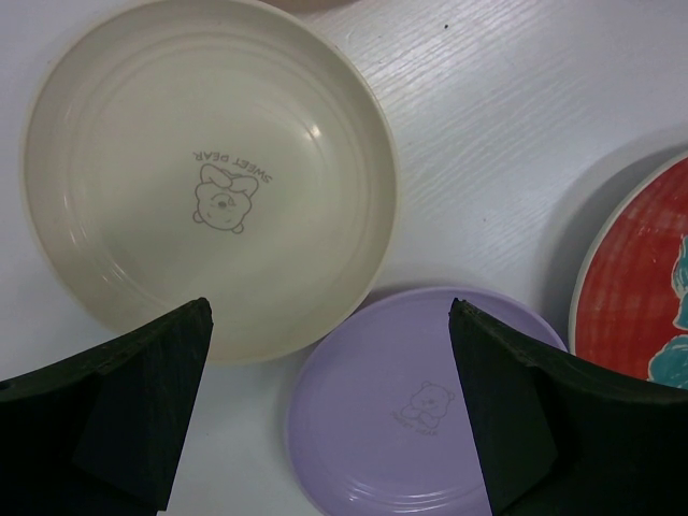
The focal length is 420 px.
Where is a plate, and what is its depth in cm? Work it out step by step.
Pixel: (211, 158)
Edge pixels: (25, 181), (396, 181)
Size in pixels = 396 − 25 = 371 px
True size ≈ 19.5 cm
Depth = focal length × true size ÷ size in pixels = 420 × 19.5 ÷ 371 = 22.1 cm
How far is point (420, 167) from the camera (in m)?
0.256
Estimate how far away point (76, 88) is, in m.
0.213
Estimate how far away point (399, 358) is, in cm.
28.7
